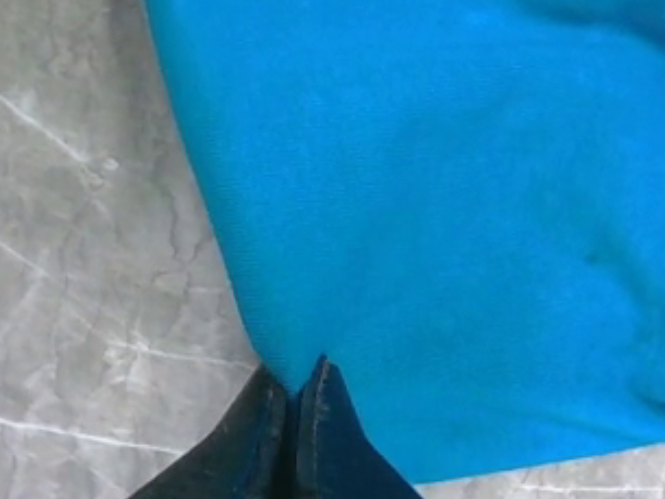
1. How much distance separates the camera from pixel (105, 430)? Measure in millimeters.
184mm
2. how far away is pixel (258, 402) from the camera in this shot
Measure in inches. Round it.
5in
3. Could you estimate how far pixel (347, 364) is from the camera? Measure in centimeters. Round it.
18cm
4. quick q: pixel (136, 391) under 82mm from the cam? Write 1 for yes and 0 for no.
0
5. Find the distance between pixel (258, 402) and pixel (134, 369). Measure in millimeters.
68mm
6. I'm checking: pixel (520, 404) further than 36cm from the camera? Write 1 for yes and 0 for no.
0
